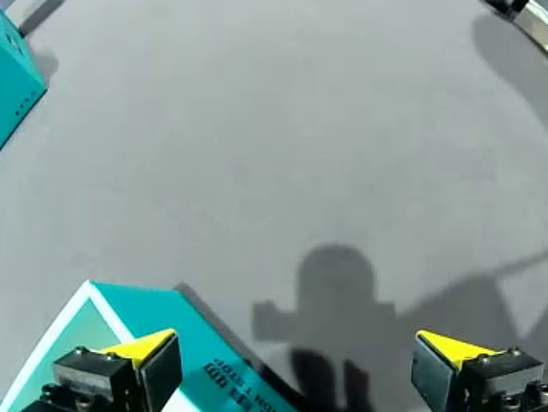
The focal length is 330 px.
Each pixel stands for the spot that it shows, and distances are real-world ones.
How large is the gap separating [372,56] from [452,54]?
0.113 m

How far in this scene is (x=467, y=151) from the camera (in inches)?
12.15

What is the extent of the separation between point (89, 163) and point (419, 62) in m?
0.428

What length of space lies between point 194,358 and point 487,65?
0.468 m

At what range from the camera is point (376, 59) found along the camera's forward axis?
35.4 cm

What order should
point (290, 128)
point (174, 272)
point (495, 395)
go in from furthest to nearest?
1. point (290, 128)
2. point (174, 272)
3. point (495, 395)

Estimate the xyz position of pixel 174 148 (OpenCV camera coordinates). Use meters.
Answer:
(-0.112, -0.064, 0.348)

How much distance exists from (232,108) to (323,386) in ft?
0.993

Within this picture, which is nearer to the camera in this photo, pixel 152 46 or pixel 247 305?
pixel 247 305

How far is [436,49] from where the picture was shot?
351 mm

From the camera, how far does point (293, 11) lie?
39.2cm

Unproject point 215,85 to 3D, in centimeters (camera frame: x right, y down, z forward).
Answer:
(-7.2, -14.3, 36.7)

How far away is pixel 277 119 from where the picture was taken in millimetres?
343

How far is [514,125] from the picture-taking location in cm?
31.0

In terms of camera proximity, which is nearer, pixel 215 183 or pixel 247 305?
pixel 247 305

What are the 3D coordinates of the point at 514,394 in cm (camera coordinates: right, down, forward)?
(6.0, 4.8, 5.5)

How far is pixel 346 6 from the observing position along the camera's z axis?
38.6 centimetres

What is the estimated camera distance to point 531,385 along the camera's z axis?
0.055 meters

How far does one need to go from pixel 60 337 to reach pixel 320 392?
223mm

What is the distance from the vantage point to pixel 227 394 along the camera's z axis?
186mm

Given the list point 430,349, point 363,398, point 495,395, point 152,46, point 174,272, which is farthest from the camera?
point 152,46

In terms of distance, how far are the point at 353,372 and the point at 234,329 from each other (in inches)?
4.64

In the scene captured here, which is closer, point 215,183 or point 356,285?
point 356,285
